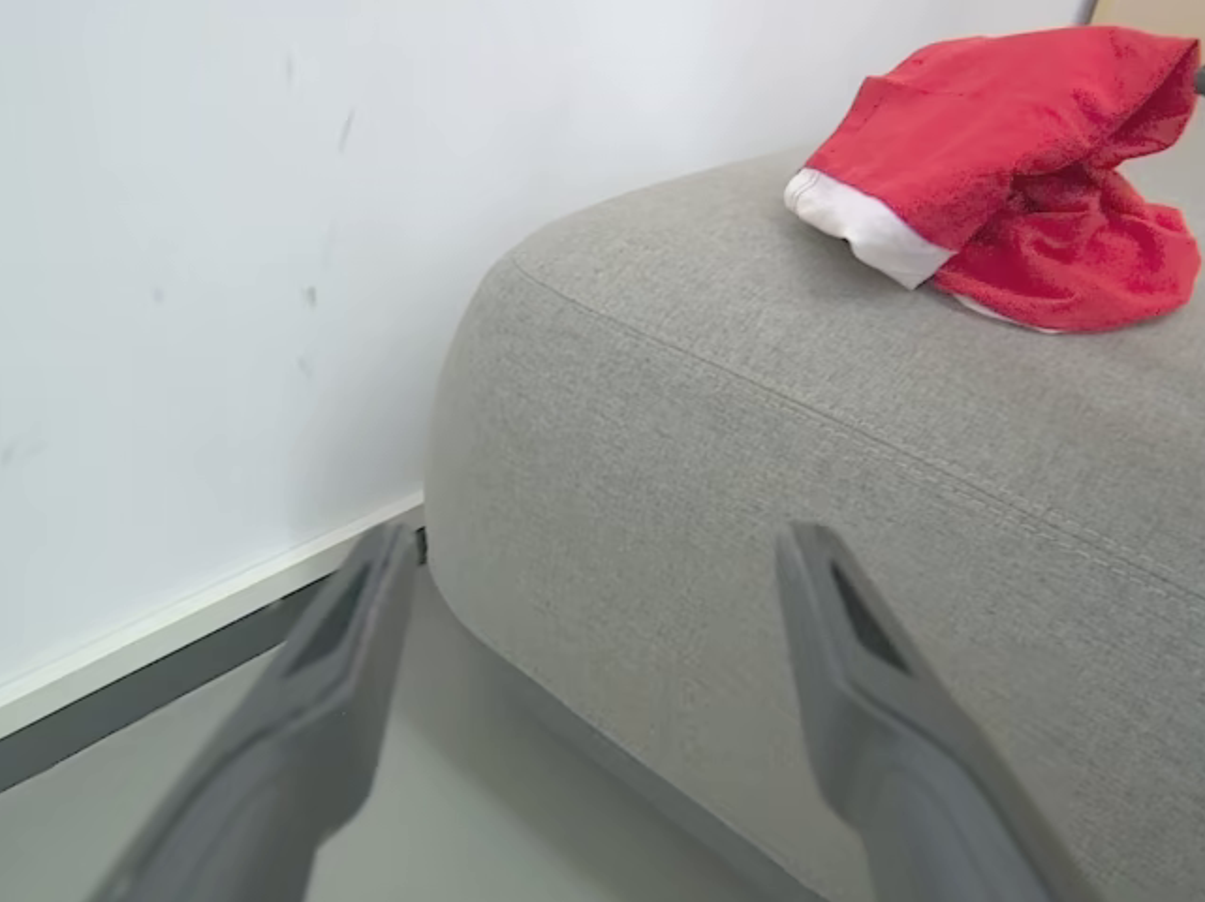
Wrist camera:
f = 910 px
width check, the garment at <959, 177> vs 8 centimeters: is it wider yes
distance from camera to the garment at <959, 177>? 36.8 centimeters
